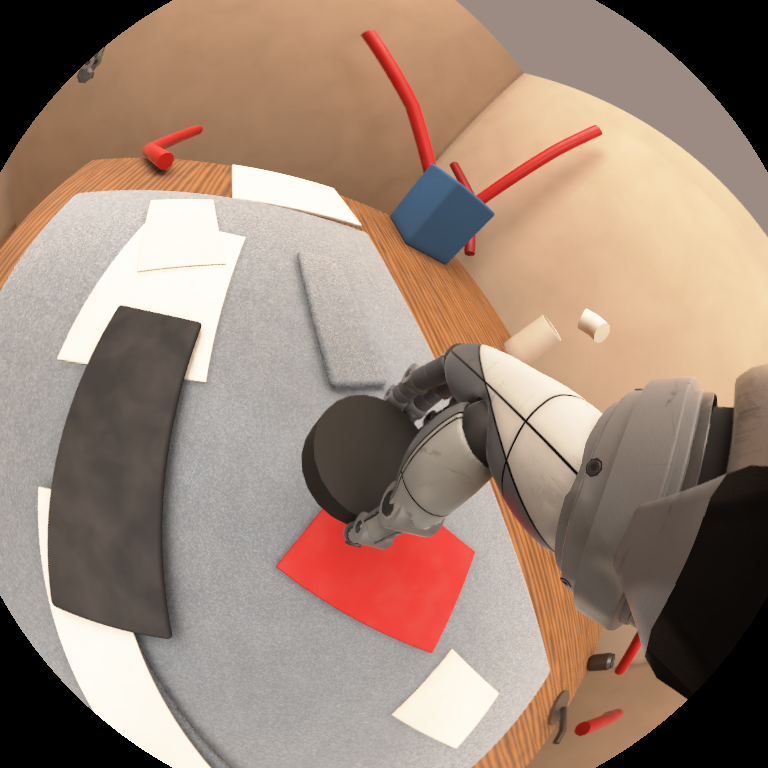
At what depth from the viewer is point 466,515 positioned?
341 mm

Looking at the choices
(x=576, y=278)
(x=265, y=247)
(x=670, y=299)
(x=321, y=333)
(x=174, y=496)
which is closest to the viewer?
(x=174, y=496)

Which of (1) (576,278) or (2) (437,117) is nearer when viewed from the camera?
(1) (576,278)

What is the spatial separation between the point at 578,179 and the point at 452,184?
2.908ft

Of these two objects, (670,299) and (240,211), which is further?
(670,299)

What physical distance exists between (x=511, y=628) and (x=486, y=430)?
18.04 inches

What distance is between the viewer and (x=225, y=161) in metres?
1.00

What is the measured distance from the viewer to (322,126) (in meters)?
1.04

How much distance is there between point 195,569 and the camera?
0.14 m

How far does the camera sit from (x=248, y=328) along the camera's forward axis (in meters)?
0.30

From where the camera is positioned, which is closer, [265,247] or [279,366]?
[279,366]

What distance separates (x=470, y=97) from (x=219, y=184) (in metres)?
1.86

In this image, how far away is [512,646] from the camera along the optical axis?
24.0cm

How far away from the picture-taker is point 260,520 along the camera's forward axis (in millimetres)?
202

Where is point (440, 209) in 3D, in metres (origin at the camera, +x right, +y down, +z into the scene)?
(0.188, -0.579, 0.732)

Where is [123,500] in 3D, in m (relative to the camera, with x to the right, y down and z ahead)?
(-0.207, 0.093, 0.121)

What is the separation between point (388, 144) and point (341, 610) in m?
2.16

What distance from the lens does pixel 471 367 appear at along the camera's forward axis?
102 millimetres

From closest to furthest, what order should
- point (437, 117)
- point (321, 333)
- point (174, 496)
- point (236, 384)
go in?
point (174, 496), point (236, 384), point (321, 333), point (437, 117)

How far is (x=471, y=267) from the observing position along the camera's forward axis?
1.39 metres

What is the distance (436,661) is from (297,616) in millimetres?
192

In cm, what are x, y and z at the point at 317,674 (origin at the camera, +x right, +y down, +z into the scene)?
(-6.3, 27.4, 13.3)

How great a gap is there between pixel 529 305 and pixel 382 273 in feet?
3.10
